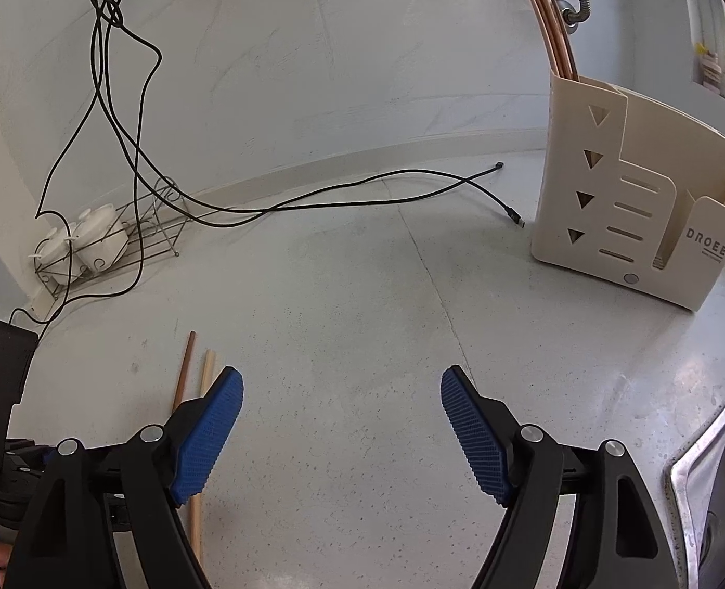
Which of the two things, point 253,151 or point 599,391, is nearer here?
point 599,391

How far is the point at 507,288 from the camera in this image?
266mm

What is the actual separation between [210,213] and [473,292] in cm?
41.2

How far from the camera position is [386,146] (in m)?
0.442

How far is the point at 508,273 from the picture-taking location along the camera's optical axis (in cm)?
27.8

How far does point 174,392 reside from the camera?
0.240 meters

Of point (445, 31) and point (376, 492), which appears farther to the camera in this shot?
point (445, 31)

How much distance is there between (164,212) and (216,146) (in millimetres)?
148

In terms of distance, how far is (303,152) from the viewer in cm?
43.3

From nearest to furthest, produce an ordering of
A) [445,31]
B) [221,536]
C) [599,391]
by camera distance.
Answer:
1. [221,536]
2. [599,391]
3. [445,31]

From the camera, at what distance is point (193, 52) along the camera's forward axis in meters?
0.290

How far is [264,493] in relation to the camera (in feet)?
0.572

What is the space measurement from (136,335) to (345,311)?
245 mm

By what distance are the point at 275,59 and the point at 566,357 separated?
18.37 inches

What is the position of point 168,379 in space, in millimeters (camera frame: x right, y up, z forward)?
(-180, -81, 250)

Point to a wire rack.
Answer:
(131, 237)

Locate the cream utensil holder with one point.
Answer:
(619,210)

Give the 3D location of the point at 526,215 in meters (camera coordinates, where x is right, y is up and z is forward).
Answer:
(0.195, 0.092, 0.336)

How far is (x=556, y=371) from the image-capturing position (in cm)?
20.2
